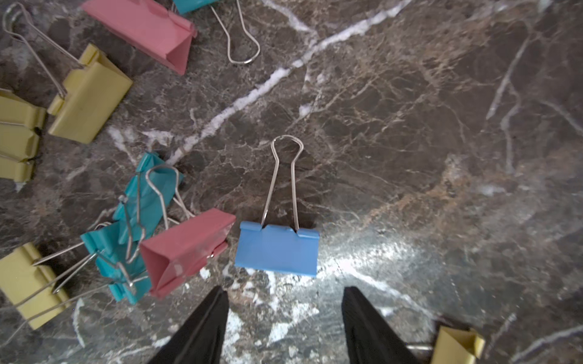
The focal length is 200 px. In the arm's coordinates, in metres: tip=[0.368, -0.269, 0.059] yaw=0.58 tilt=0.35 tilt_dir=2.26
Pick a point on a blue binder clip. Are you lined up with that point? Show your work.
Blue binder clip: at (277, 249)
Going straight down, the gripper lands at: (286, 264)
Error right in the image ≈ -0.006 m
Error up in the image ≈ 0.007 m
Image right, in the arm's axes = (cos(yaw), sin(yaw)) = (cos(0.58), sin(0.58)) = (0.836, 0.548)
Image up, in the arm's axes = (-sin(yaw), cos(yaw)) = (-0.548, 0.836)
Move = error right · image right + error up · image up = -0.006 · (0.836, 0.548) + 0.007 · (-0.548, 0.836) = (-0.009, 0.003) m
Goal = tip + move = (0.368, -0.269) + (-0.009, 0.003) = (0.359, -0.266) m
Length of the move = √((-0.009)² + 0.003²) = 0.009 m
Lined up (within 0.02 m)? 0.009 < 0.02, so yes
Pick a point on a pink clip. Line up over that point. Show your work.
Pink clip: at (186, 252)
Going straight down, the gripper lands at: (286, 264)
Error right in the image ≈ -0.048 m
Error up in the image ≈ 0.017 m
Image right, in the arm's axes = (cos(yaw), sin(yaw)) = (cos(0.58), sin(0.58)) = (0.836, 0.548)
Image up, in the arm's axes = (-sin(yaw), cos(yaw)) = (-0.548, 0.836)
Move = error right · image right + error up · image up = -0.048 · (0.836, 0.548) + 0.017 · (-0.548, 0.836) = (-0.049, -0.012) m
Goal = tip + move = (0.368, -0.269) + (-0.049, -0.012) = (0.319, -0.281) m
Length of the move = √((-0.049)² + (-0.012)²) = 0.050 m
Already lined up (within 0.02 m)? 0.050 ≥ 0.02, so no
